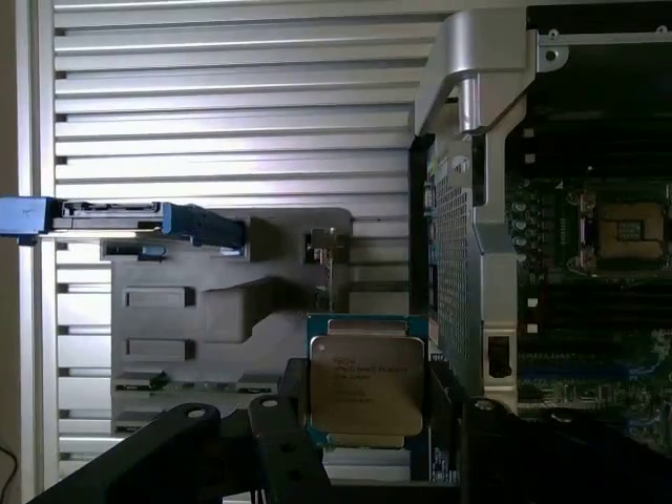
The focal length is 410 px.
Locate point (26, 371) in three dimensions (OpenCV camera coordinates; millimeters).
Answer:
(-289, 107, 382)

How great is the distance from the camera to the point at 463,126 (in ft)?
0.69

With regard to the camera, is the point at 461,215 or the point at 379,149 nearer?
the point at 461,215

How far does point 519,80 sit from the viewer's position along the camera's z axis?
198 mm

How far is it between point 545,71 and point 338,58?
21.3cm

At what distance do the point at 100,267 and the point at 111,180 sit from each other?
0.08 m

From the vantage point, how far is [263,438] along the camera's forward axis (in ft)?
0.28

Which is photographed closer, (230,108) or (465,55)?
(465,55)

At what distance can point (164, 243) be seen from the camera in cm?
37.0

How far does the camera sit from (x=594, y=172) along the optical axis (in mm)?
340

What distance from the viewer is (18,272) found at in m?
0.39

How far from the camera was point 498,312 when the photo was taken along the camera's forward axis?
196 mm

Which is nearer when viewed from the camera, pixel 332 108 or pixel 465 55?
pixel 465 55

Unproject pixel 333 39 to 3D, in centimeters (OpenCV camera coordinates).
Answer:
(-0.2, -19.4, 36.6)

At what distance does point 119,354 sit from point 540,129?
0.42m

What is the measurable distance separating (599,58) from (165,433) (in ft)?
0.84

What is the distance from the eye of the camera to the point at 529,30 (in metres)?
0.20

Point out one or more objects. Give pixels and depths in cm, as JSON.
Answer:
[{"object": "socket", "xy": [630, 231], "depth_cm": 33.5}, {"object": "cpu", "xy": [364, 386], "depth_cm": 13.8}]
